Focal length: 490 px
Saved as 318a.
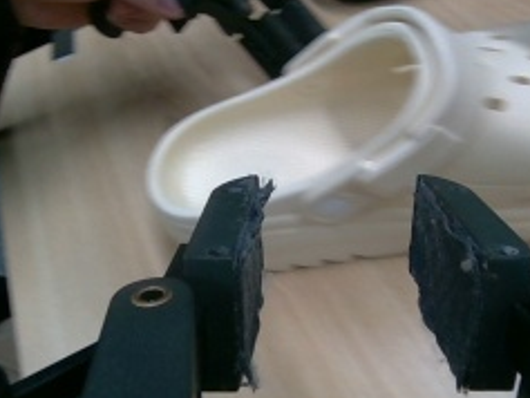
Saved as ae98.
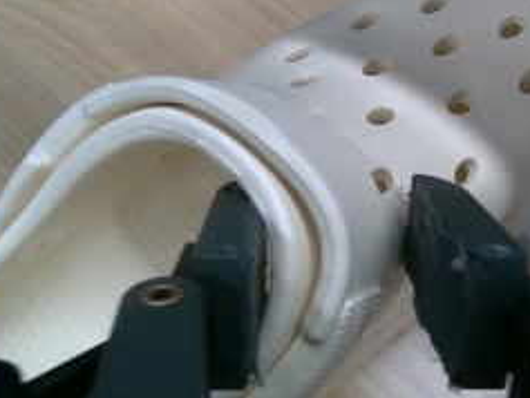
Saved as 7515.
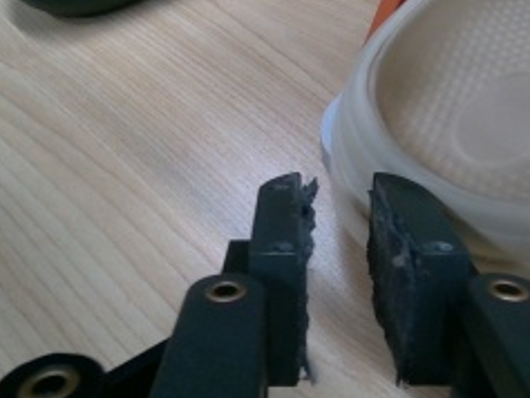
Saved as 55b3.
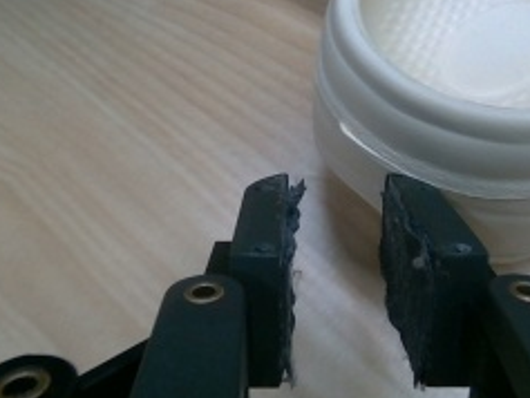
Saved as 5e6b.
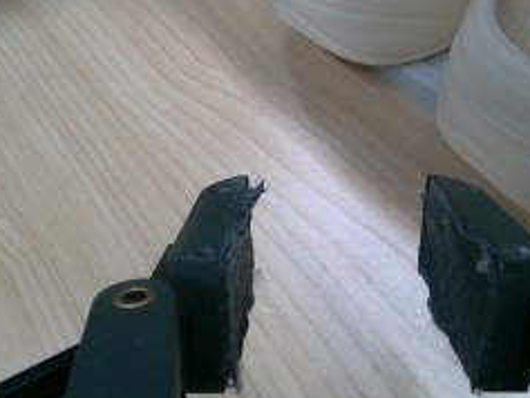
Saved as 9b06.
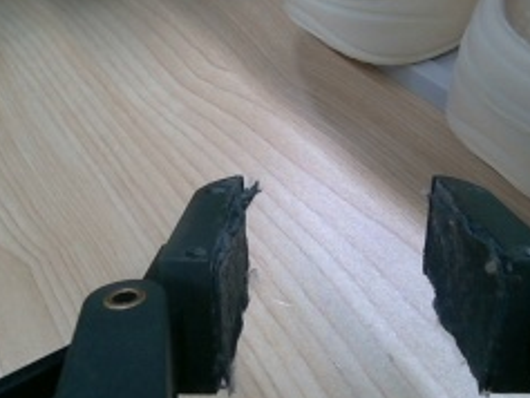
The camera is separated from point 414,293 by 16 cm.
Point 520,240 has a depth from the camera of 7 cm.
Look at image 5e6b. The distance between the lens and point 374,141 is 19 cm.
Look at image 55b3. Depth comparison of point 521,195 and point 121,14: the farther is point 121,14.
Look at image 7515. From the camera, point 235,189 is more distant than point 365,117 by 9 cm.
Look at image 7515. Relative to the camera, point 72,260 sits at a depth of 18 cm.
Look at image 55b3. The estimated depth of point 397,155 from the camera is 11 cm.
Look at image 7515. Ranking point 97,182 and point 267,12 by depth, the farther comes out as point 267,12.
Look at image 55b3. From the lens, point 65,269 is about 15 cm away.
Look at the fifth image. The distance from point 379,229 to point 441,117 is 4 cm.
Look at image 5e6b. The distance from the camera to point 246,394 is 15 cm.
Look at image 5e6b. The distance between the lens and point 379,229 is 17 cm.
